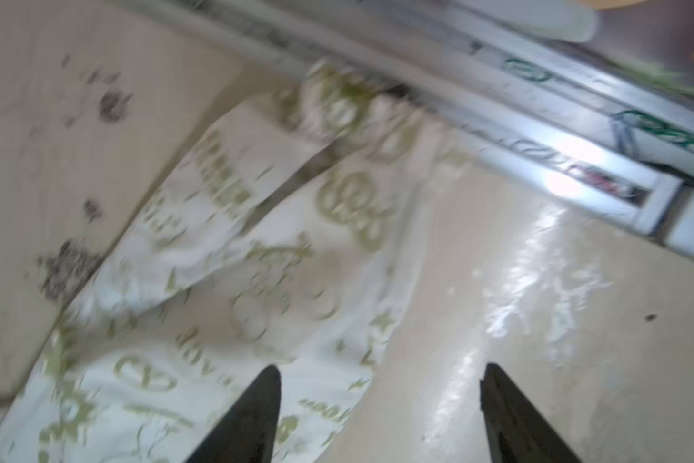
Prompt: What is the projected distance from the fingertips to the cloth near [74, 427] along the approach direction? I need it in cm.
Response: 5.8 centimetres.

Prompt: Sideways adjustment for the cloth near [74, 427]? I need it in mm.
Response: Left 195 millimetres.

